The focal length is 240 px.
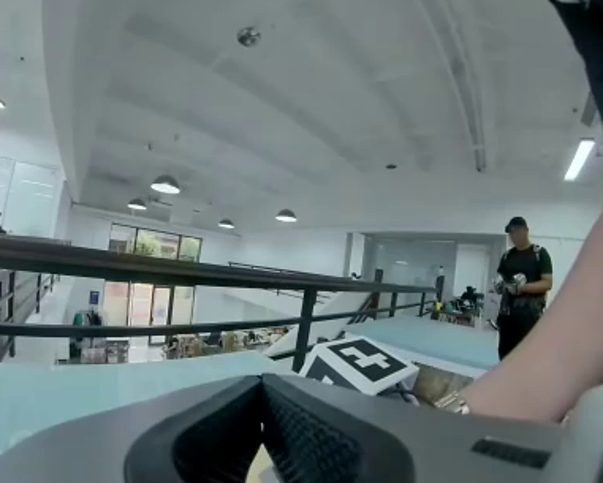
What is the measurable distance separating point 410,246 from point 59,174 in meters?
7.28

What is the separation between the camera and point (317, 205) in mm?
5917

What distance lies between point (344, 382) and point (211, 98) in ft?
13.16

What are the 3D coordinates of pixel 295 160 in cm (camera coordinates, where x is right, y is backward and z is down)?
(-10.9, -500.5, -171.7)

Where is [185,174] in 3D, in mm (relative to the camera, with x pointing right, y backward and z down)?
(-2737, -5267, -1664)

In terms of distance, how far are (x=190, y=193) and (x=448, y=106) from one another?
5701 mm

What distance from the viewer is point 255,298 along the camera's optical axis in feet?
19.01

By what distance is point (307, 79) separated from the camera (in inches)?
115.85

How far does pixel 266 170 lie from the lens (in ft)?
17.76

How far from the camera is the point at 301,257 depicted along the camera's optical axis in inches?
233.15

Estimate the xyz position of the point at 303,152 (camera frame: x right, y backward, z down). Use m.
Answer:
(0.059, -4.731, -1.784)

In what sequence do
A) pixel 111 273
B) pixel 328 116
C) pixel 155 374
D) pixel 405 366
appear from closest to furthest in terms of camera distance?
pixel 405 366, pixel 155 374, pixel 111 273, pixel 328 116

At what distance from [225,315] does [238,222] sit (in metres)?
2.55

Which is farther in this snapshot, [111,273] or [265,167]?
[265,167]

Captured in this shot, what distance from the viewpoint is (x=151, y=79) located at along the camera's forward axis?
2.62 meters

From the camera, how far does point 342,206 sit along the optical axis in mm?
5612

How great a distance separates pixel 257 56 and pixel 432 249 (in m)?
5.04

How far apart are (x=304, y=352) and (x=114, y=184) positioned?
6.06 meters

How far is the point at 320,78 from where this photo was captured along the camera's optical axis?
2.91 metres

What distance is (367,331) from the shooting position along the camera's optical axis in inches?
50.97

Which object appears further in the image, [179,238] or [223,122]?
[179,238]

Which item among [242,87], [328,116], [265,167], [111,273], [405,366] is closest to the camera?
[405,366]

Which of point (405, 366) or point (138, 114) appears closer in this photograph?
point (405, 366)
